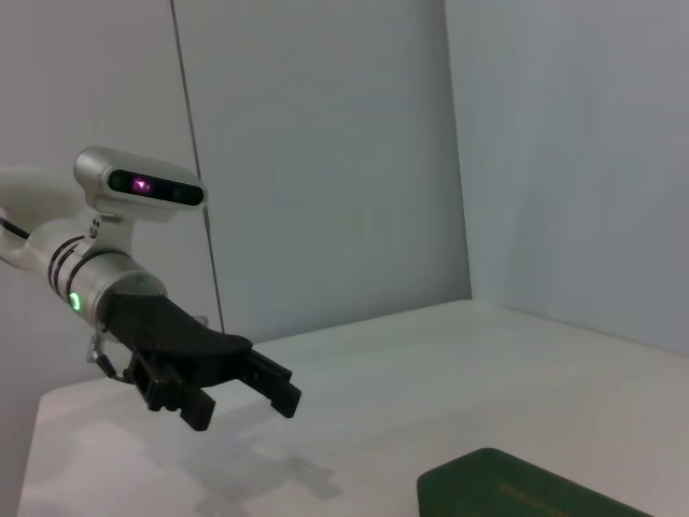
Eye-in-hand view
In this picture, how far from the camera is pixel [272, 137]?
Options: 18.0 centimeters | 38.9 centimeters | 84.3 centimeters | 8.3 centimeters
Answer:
84.3 centimeters
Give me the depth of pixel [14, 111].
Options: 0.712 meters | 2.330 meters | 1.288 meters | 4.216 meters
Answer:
0.712 meters
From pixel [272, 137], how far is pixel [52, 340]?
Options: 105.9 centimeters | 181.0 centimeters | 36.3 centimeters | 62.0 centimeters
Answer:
36.3 centimeters
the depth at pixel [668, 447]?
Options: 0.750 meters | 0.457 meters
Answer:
0.457 meters
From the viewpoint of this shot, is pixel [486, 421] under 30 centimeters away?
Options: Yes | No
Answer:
No
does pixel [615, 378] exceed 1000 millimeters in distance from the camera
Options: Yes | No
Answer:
No
